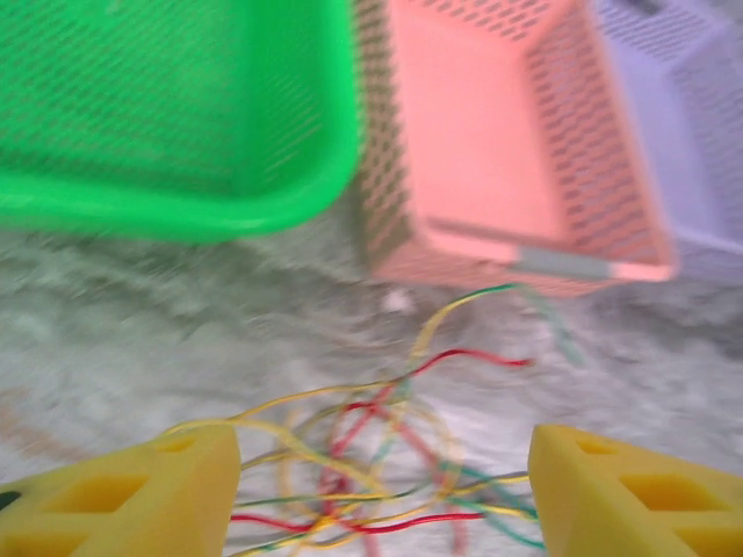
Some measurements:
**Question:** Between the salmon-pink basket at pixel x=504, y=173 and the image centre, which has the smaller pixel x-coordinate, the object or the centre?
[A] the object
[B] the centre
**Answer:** B

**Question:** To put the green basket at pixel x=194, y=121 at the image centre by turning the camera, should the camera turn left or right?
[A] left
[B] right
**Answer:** A

